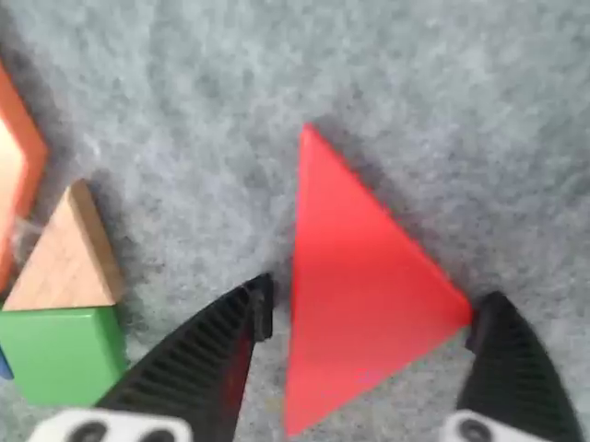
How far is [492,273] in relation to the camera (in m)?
0.11

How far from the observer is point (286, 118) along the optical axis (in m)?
0.10

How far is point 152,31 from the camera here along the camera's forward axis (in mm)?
88

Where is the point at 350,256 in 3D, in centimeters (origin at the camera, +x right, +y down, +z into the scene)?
(1.5, 1.0, 10.3)

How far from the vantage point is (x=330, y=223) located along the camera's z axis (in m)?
0.10

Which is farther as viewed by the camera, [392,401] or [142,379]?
[392,401]

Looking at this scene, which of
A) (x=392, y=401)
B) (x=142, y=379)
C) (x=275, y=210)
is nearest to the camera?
(x=142, y=379)

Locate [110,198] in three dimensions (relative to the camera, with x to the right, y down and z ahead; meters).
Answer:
(-0.046, -0.004, 0.107)

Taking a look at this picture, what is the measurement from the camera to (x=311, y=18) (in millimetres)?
85

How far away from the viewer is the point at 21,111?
0.10 metres

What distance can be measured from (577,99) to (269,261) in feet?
0.26

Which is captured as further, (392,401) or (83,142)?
(392,401)

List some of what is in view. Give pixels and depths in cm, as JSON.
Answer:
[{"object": "red triangle", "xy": [359, 284], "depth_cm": 10.6}]

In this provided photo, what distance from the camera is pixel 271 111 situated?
0.309ft

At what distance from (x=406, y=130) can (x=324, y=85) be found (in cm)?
2.1

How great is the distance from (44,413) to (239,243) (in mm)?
101

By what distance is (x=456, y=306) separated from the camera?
0.11m
